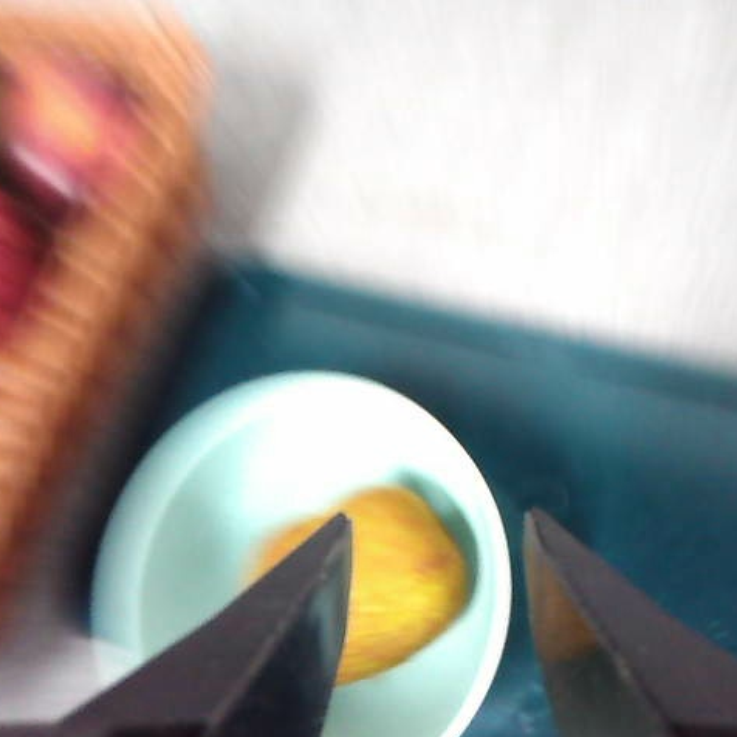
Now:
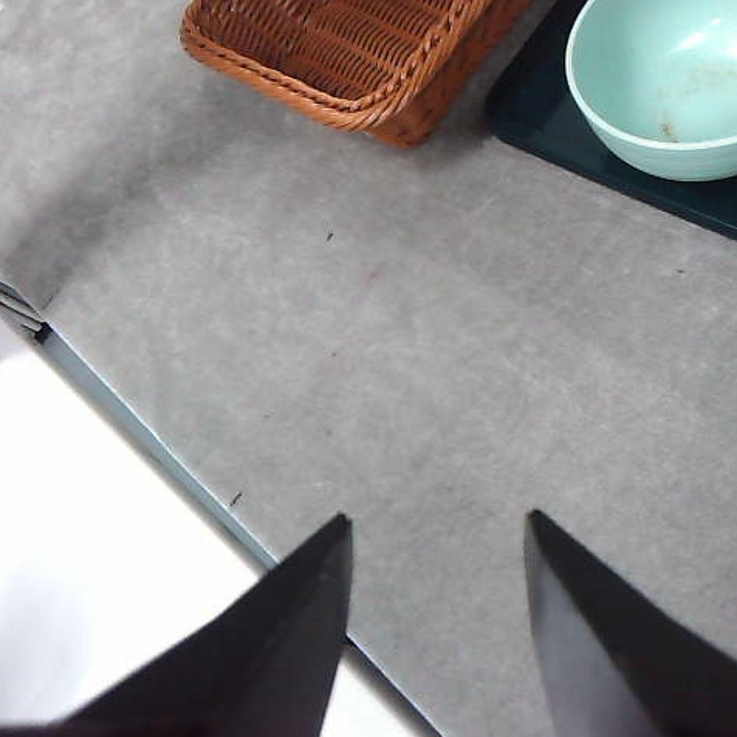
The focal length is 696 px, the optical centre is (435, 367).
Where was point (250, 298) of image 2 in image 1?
out of view
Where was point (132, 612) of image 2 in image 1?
out of view
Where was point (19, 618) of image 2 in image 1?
out of view
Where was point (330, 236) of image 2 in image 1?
out of view
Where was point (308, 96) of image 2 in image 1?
out of view
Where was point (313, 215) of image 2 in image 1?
out of view
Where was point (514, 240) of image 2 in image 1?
out of view
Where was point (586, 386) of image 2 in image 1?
out of view
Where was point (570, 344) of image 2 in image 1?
out of view
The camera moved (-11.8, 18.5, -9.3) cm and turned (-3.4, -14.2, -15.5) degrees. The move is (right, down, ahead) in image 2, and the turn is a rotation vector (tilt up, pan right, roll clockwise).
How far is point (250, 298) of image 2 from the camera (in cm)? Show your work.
In image 1: out of view, so can't triangulate
Estimated depth ≈ 41.4 cm
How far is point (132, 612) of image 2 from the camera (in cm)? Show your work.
In image 1: out of view, so can't triangulate
Estimated depth ≈ 36.2 cm
